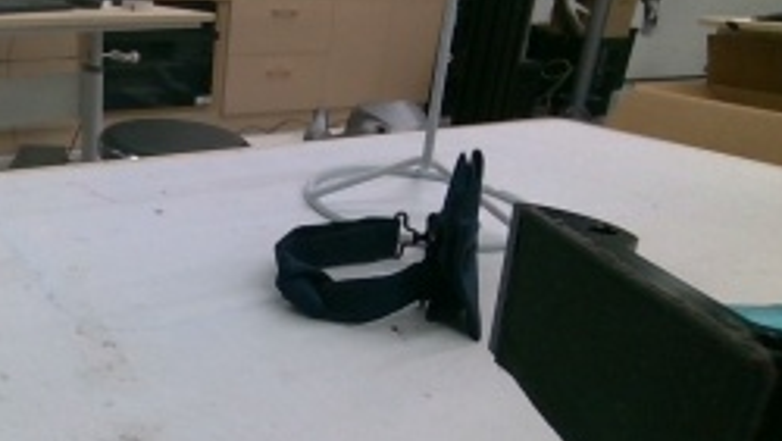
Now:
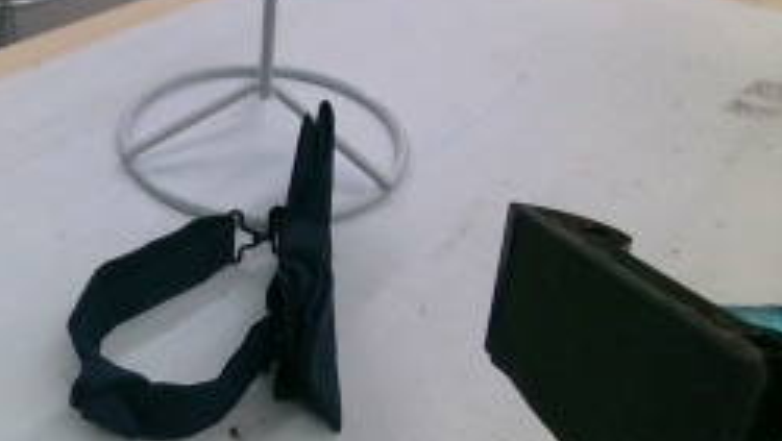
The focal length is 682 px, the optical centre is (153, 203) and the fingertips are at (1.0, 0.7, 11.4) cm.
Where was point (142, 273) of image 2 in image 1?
[327, 235]
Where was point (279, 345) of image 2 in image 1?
[433, 283]
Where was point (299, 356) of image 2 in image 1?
[452, 275]
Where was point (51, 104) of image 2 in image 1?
[248, 170]
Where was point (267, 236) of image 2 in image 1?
[424, 235]
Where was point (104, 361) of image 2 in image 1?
[299, 261]
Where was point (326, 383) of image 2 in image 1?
[470, 297]
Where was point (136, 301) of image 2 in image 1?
[319, 256]
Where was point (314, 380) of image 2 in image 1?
[464, 289]
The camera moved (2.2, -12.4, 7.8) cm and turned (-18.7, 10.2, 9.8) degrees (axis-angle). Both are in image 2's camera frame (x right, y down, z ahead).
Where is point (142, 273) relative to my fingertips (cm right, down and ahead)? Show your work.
Match in image 1: (327, 235)
Lens distortion: small
Corrected for the turn = (327, 235) rotated by (18.7, -10.2, -9.8) degrees = (190, -11)
Parallax in y = -11 - 273 = -284 px
Pixels from centre = -11 - 203 = -214 px
Depth = (focal length · move down - pixels from centre · move ahead) / parallax = (682 · (-12.4) - (-214) · 7.8) / (-284) = (-8456.8 - (-1669.2)) / (-284) = -6787.6 / (-284) = 23.9 cm
Right of the camera = (x - centre x) · depth / focal length = (142 - 153) · 23.9 / 682 = -0.4 cm
Down from the camera = (y - centre y) · depth / focal length = (273 - 203) · 23.9 / 682 = 2.5 cm
From the fingertips = (right, down, depth) - fingertips = (-0.4, 2.5, 23.9) - (1.0, 0.7, 11.4) = (-1.4, 1.8, 12.5) cm
Would the fingertips close on that exact spot? no
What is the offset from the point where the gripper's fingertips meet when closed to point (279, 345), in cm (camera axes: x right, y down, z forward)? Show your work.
Match in image 1: (433, 283)
Lens distortion: small
Corrected for the turn = (433, 283) rotated by (18.7, -10.2, -9.8) degrees = (294, 22)
Parallax in y = 22 - 345 = -323 px
Pixels from centre = 22 - 203 = -181 px
Depth = (focal length · move down - pixels from centre · move ahead) / parallax = (682 · (-12.4) - (-181) · 7.8) / (-323) = (-8456.8 - (-1411.8)) / (-323) = -7045 / (-323) = 21.8 cm
Right of the camera = (x - centre x) · depth / focal length = (279 - 153) · 21.8 / 682 = 4.0 cm
Down from the camera = (y - centre y) · depth / focal length = (345 - 203) · 21.8 / 682 = 4.5 cm
From the fingertips = (right, down, depth) - fingertips = (4.0, 4.5, 21.8) - (1.0, 0.7, 11.4) = (3.0, 3.8, 10.4) cm
Would the fingertips close on that exact spot? no
